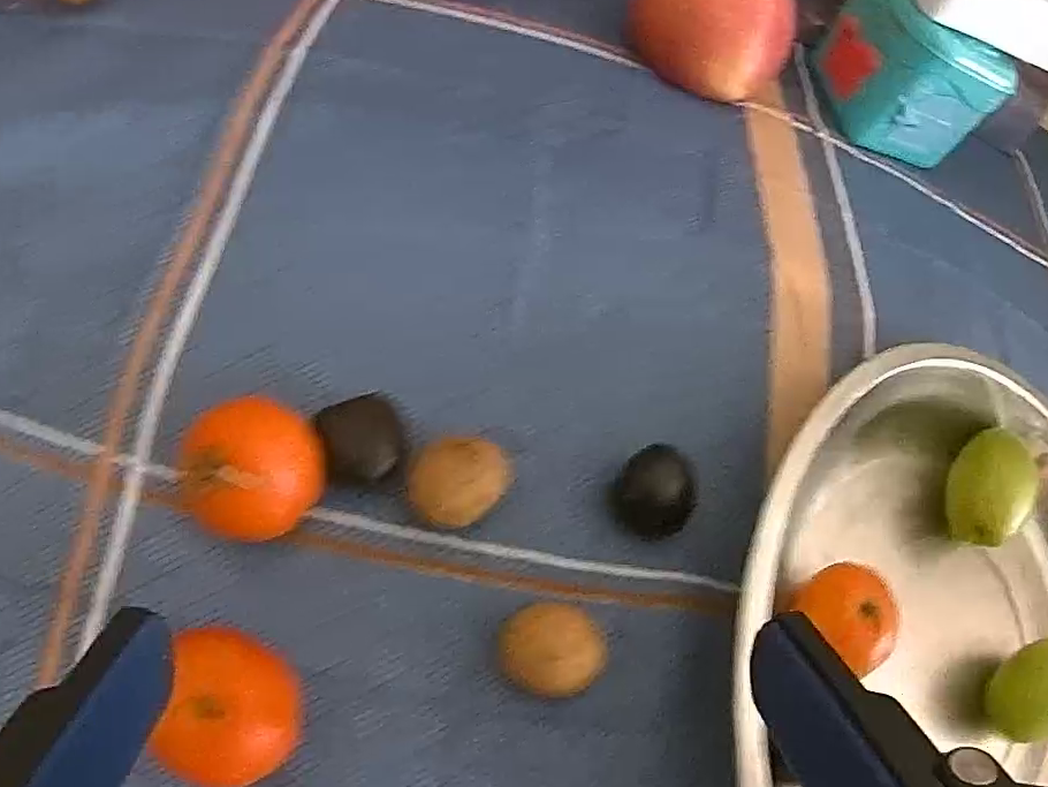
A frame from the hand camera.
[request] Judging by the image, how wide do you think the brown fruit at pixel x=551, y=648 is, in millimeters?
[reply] Looks like 28 mm.
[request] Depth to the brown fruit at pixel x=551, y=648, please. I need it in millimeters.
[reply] It's roughly 168 mm from the lens.
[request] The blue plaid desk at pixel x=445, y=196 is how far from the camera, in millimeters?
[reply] Looks like 237 mm.
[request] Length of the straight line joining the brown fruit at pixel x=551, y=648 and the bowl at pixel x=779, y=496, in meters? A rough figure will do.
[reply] Straight line: 0.08 m.
